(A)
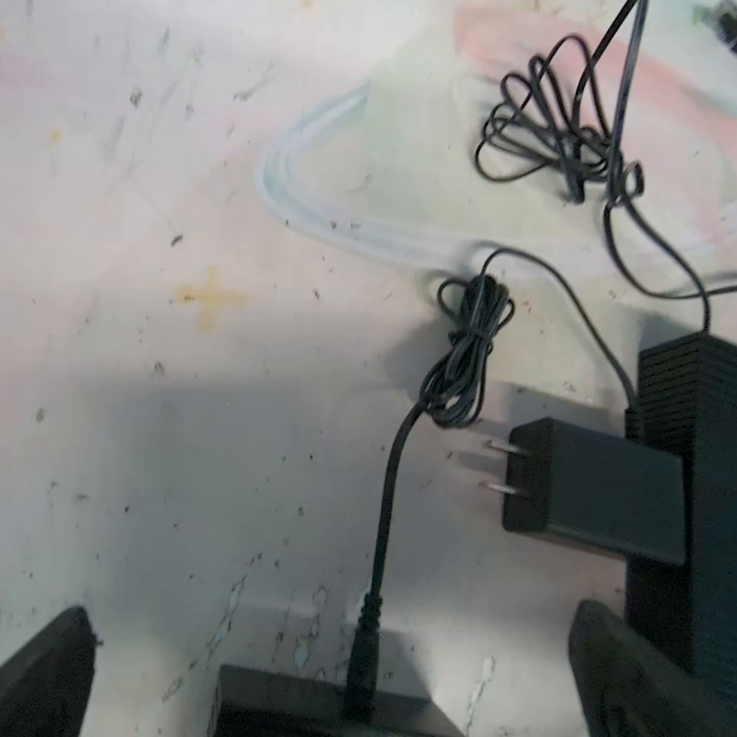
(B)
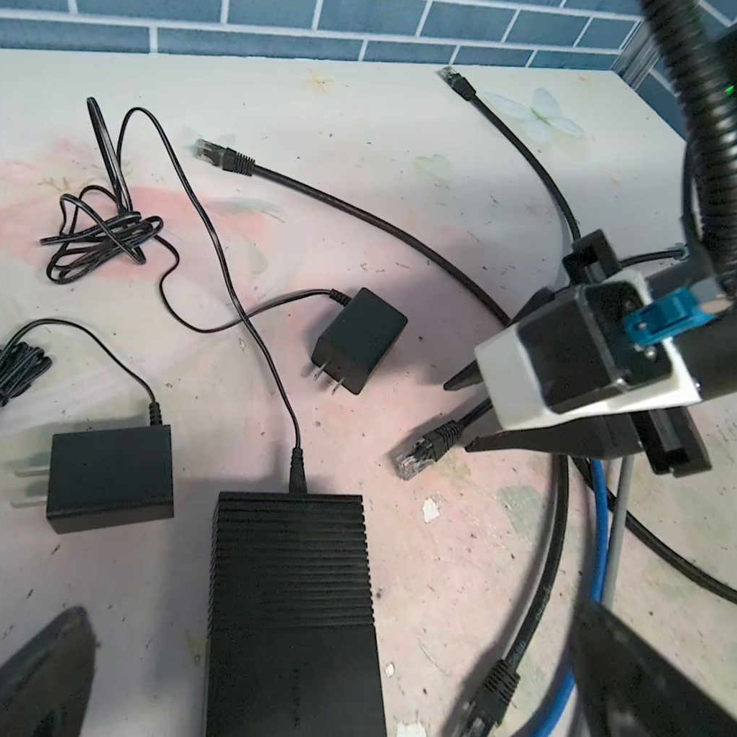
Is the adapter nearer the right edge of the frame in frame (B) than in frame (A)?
no

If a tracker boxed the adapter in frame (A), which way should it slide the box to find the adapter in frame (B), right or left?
left

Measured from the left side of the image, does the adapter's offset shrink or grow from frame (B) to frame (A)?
grow

